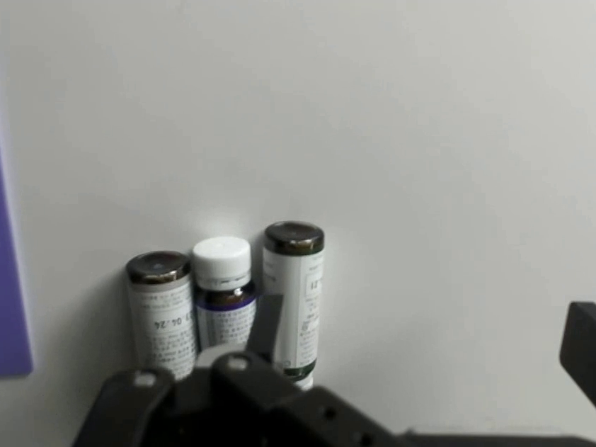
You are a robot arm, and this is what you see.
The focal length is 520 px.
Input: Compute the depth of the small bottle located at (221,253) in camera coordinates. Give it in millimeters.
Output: Around 193 millimeters.
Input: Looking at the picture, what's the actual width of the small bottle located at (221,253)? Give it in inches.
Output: Around 0.9 inches.
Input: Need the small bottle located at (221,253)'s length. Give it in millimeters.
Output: Around 41 millimeters.
